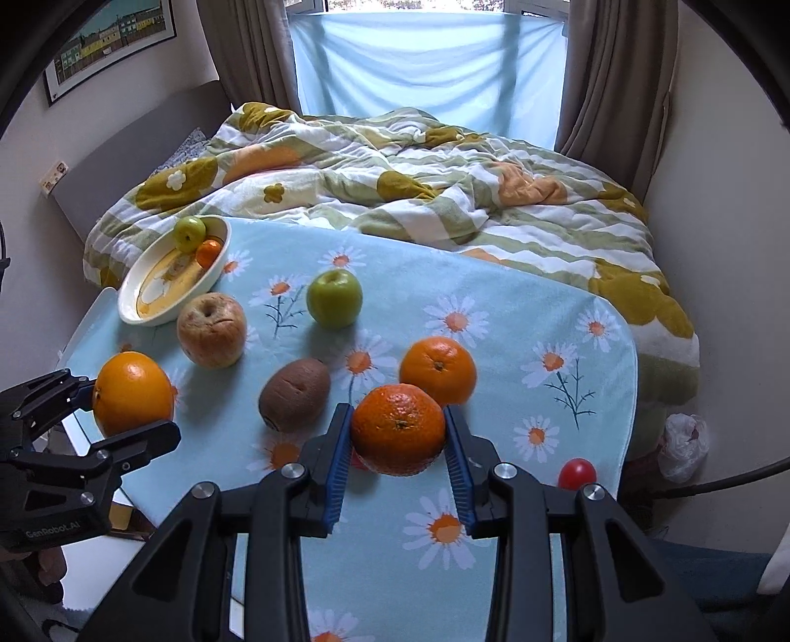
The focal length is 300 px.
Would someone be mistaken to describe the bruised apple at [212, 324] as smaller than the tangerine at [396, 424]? yes
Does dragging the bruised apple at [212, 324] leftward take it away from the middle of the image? yes
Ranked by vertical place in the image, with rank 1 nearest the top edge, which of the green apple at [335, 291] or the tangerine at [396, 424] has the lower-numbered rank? the green apple
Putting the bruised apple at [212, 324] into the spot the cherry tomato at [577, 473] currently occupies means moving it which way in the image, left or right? right
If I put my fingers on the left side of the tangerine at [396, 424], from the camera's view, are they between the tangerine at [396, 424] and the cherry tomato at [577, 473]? no
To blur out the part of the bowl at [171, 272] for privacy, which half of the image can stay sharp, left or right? right
